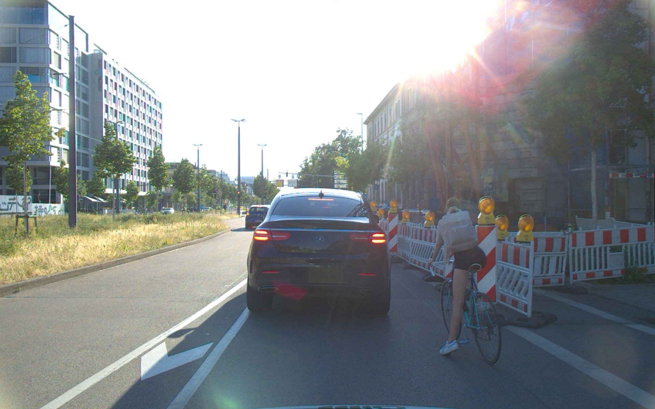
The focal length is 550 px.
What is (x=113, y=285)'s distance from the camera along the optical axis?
1007cm

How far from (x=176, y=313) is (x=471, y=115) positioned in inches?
400

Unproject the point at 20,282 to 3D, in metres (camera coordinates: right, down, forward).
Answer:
(-5.31, 1.32, 9.36)

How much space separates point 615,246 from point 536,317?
6229 mm

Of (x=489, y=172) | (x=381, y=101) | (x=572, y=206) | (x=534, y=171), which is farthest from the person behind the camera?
(x=381, y=101)

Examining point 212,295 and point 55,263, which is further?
point 55,263

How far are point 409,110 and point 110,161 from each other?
26.4 meters

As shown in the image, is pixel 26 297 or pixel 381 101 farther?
pixel 381 101

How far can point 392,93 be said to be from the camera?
54.2 meters

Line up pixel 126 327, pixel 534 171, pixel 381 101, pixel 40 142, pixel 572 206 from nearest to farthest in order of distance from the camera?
pixel 126 327 → pixel 534 171 → pixel 572 206 → pixel 40 142 → pixel 381 101

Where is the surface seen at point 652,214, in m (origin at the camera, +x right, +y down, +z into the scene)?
(9.26, 0.36, 15.96)

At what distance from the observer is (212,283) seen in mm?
10453

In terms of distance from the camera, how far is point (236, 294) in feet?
30.0

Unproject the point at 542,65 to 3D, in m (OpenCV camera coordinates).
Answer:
(4.51, -2.78, 11.87)

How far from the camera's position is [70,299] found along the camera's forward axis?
864 cm

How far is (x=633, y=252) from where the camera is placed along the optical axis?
11.0 m

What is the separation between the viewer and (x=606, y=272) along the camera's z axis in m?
10.6

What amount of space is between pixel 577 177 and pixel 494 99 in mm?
3406

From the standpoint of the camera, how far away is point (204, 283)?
10409 mm

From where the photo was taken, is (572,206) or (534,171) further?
(572,206)

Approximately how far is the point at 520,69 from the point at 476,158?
5.34 meters

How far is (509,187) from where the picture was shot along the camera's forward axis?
1682cm

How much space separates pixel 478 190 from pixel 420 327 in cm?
884
